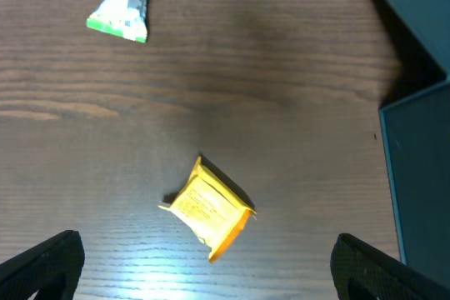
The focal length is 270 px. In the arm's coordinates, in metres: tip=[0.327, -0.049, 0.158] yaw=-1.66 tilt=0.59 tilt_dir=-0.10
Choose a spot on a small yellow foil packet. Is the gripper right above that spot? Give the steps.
Small yellow foil packet: at (207, 207)
Spot straight below the gripper: (202, 210)
Offset right in the picture ≈ 0.005 m
Offset up in the picture ≈ 0.003 m
Picture right, in the arm's axes = (cos(yaw), sin(yaw)) = (cos(-1.66), sin(-1.66)) = (-0.089, -0.996)
Picture up, in the arm's axes = (-sin(yaw), cos(yaw)) = (0.996, -0.089)
Move = offset right · picture right + offset up · picture up = 0.005 · (-0.089, -0.996) + 0.003 · (0.996, -0.089) = (0.003, -0.005) m
Goal = tip + move = (0.327, -0.049) + (0.003, -0.005) = (0.330, -0.054) m
Length of the move = √(0.003² + (-0.005)²) = 0.006 m
Lined up (within 0.02 m)? 0.006 < 0.02, so yes
